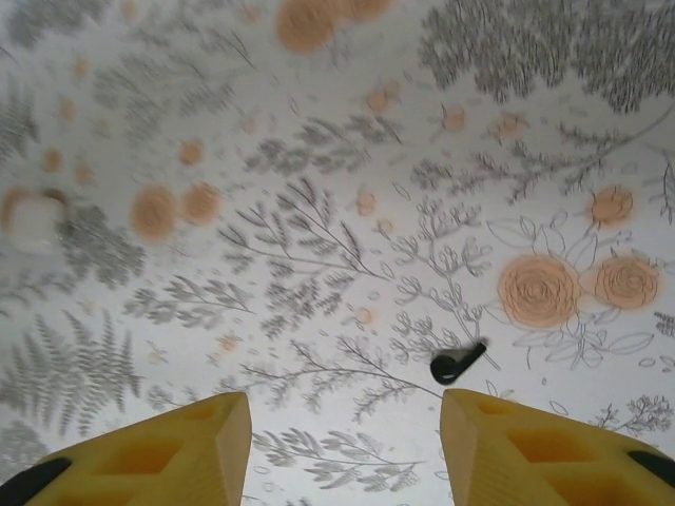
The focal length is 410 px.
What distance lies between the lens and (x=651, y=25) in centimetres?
20.6

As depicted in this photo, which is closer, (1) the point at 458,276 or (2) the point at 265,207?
(1) the point at 458,276

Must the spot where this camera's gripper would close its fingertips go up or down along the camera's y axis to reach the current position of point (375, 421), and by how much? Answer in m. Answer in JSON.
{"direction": "down", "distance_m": 0.064}

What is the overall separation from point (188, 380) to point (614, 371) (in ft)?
0.85

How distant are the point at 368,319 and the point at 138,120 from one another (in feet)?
0.75

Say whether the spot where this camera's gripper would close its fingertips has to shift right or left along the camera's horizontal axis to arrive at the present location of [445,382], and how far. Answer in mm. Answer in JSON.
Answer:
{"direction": "right", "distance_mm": 56}

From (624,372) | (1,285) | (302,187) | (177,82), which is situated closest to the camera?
(624,372)

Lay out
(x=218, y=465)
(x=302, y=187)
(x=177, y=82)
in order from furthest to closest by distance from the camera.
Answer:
(x=177, y=82) > (x=302, y=187) > (x=218, y=465)

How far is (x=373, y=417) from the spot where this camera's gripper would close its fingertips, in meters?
0.16

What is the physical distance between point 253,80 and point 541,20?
178 mm

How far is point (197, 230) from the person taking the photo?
0.945 feet

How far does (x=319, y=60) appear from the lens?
0.26 meters

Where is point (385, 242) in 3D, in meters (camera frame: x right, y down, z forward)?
(0.027, -0.006, 0.245)

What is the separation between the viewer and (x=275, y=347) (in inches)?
10.45

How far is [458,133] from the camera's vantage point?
0.23 meters

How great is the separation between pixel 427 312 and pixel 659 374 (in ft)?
0.38

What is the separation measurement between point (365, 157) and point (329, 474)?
195mm

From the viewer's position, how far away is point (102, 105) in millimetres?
321

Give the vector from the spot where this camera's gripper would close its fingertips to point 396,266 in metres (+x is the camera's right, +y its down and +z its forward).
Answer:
(0.031, -0.028, 0.149)

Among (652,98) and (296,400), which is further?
(296,400)

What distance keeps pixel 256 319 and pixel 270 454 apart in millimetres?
87

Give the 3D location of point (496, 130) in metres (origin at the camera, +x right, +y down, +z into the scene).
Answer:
(0.086, -0.068, 0.227)

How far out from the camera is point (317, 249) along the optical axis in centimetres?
25.9

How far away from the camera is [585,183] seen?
212 millimetres

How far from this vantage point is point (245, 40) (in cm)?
28.2

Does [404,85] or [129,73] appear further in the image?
[129,73]

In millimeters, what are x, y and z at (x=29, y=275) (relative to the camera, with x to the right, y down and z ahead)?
(-261, 19, 341)
